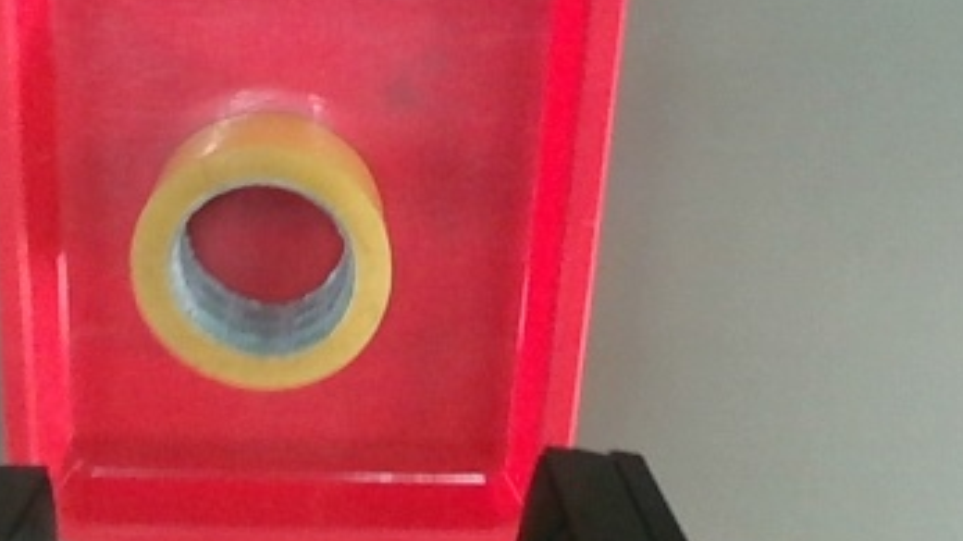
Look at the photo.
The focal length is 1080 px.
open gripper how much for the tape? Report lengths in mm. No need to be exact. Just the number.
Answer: 109
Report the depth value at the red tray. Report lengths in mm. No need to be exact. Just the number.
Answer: 470
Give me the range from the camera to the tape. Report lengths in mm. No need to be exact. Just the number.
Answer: 475
